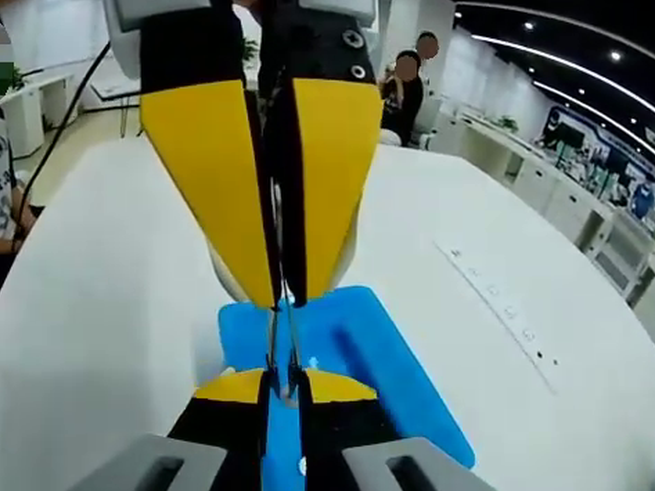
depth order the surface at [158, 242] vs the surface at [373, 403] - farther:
surface at [158, 242]
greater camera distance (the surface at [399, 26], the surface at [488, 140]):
surface at [399, 26]
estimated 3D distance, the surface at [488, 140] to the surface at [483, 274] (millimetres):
2971
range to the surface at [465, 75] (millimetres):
4058
